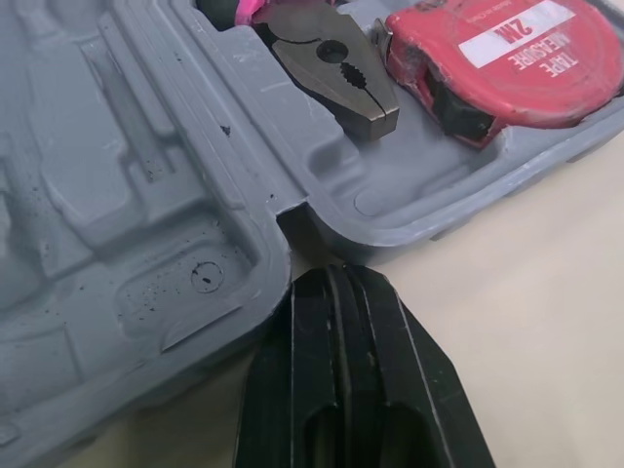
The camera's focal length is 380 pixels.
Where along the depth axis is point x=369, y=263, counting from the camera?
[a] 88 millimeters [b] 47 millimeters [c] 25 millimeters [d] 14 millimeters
a
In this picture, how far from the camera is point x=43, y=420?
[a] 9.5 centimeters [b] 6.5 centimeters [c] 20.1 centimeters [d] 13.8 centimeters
b
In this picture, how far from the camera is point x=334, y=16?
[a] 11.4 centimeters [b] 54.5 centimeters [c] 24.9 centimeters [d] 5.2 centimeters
a
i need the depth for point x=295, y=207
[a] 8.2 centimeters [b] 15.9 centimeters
a
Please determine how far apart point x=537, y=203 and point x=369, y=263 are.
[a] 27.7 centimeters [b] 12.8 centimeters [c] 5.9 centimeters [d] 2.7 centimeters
c
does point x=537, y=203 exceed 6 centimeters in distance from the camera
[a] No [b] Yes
b
